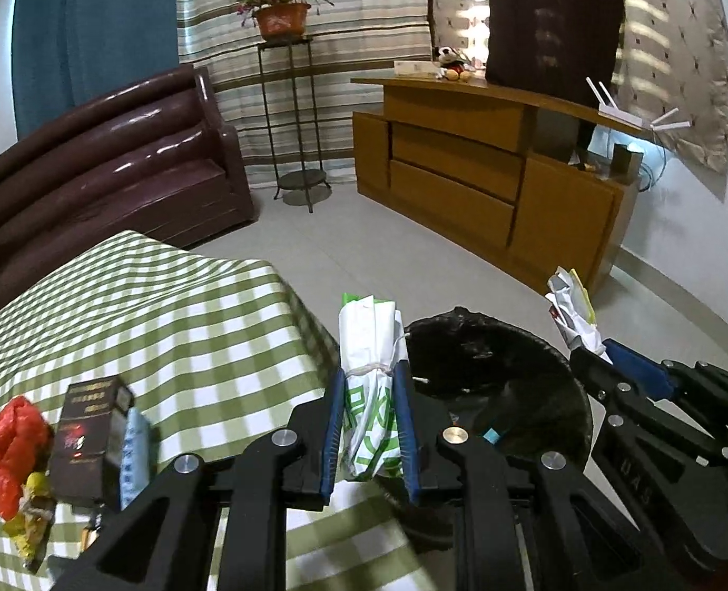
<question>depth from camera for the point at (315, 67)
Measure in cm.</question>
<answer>~151.9 cm</answer>
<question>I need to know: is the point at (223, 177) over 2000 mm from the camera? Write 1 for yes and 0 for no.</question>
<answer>0</answer>
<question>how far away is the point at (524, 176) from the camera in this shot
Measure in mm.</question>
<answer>~899 mm</answer>
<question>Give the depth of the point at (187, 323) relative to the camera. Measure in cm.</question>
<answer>~21.9 cm</answer>
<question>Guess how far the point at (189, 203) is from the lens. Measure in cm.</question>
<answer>~136.0 cm</answer>
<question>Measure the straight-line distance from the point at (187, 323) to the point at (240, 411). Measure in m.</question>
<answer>~0.093 m</answer>
